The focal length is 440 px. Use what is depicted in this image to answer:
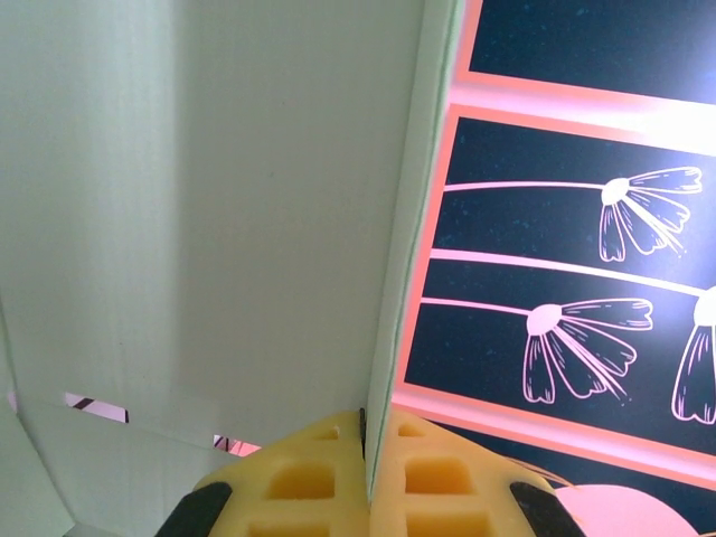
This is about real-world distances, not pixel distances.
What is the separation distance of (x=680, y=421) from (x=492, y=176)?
343mm

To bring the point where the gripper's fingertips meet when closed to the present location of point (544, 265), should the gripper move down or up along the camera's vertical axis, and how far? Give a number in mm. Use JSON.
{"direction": "up", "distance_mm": 42}

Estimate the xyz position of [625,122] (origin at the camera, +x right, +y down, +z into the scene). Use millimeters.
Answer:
(256, -144, 418)

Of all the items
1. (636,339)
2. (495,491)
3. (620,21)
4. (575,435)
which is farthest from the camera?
(575,435)

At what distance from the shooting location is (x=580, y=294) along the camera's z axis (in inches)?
18.44

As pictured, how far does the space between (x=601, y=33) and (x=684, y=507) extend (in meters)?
0.528

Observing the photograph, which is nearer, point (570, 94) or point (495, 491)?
point (495, 491)

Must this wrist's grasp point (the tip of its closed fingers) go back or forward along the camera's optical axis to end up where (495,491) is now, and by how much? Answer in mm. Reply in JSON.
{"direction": "back", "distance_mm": 33}

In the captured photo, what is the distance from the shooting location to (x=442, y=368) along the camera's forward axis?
0.521 metres

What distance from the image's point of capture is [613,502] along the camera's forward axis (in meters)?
0.526

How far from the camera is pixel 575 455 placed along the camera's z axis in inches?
20.43

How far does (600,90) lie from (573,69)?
0.032m

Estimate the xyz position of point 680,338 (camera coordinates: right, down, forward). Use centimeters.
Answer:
(34.0, 6.9, 46.0)

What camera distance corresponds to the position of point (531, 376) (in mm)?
503

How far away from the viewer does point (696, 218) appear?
0.428 metres

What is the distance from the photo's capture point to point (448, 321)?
504 mm

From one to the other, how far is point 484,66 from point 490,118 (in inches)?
1.91

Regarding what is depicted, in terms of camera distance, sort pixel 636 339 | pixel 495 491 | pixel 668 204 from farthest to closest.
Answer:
pixel 636 339
pixel 668 204
pixel 495 491

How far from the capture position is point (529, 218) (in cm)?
45.8

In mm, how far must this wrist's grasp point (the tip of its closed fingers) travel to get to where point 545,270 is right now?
426

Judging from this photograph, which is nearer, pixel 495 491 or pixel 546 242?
pixel 495 491

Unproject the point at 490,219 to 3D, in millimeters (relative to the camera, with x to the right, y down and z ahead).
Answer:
(140, -56, 466)

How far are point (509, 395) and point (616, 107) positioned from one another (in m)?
0.323

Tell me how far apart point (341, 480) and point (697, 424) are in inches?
22.65

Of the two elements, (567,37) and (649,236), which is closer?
(567,37)

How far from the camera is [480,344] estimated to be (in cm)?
50.4

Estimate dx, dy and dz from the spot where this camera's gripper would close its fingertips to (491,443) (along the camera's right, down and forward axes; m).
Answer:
(0.161, 0.173, 0.443)
